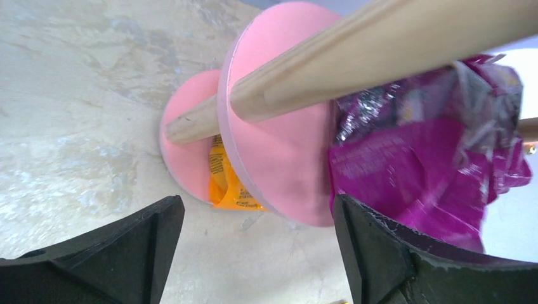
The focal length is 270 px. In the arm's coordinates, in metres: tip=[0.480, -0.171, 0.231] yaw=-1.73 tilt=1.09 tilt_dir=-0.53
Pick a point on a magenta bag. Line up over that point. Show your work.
Magenta bag: at (426, 152)
Where the gripper would land: (162, 197)
Error right in the image ≈ 0.082 m
Error up in the image ≈ 0.027 m
Image right, in the arm's axes = (cos(yaw), sin(yaw)) = (cos(-1.73), sin(-1.73)) = (-0.159, -0.987)
Image up, in the arm's axes = (-sin(yaw), cos(yaw)) = (0.987, -0.159)
Move = error right · image right + error up · image up = 0.082 · (-0.159, -0.987) + 0.027 · (0.987, -0.159) = (0.014, -0.085) m
New position = tip + move = (0.480, -0.171) + (0.014, -0.085) = (0.494, -0.256) m
Length of the move = √(0.014² + (-0.085)²) = 0.086 m
Lined up to begin with (within 0.02 m)? 0.086 ≥ 0.02, so no
